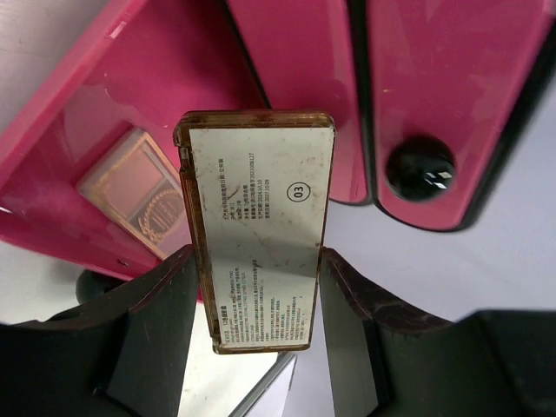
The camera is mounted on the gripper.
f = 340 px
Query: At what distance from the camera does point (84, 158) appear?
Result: Approx. 164 millimetres.
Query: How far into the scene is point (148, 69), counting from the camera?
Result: Approx. 174 millimetres.
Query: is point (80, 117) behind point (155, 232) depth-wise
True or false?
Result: False.
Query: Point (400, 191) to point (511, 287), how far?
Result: Approx. 385 millimetres.
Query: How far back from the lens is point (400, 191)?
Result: Approx. 154 millimetres.
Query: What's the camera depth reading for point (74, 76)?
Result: Approx. 118 millimetres.
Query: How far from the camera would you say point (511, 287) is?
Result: Approx. 429 millimetres.
